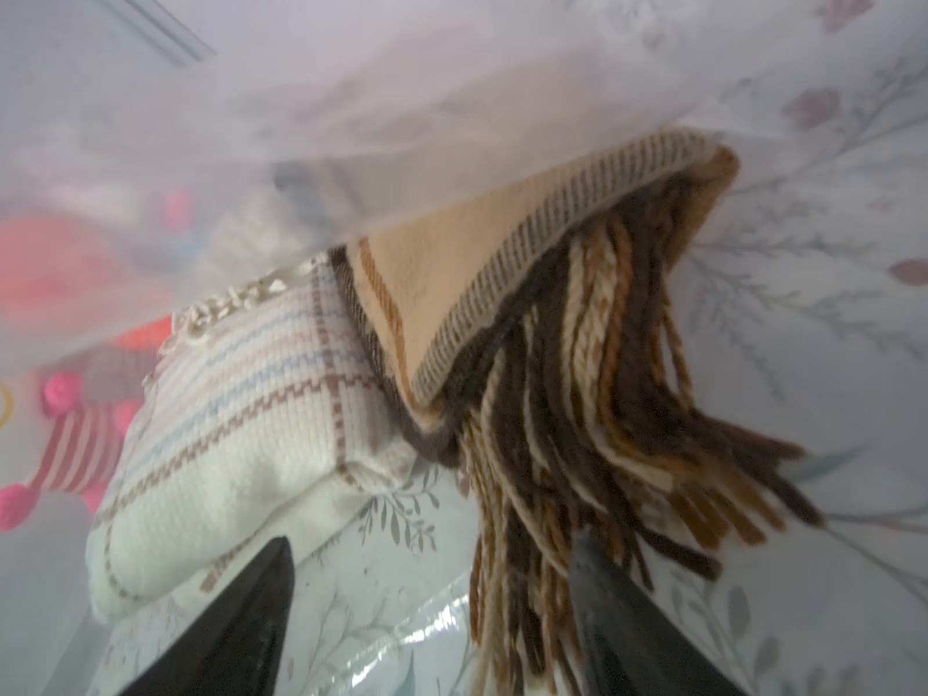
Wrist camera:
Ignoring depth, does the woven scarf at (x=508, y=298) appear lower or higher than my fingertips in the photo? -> higher
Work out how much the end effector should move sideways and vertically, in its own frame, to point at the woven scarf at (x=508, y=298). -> 0.8 inches right / 1.9 inches up
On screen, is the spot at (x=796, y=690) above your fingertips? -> no
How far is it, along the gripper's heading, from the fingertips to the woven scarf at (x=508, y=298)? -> 1.6 inches
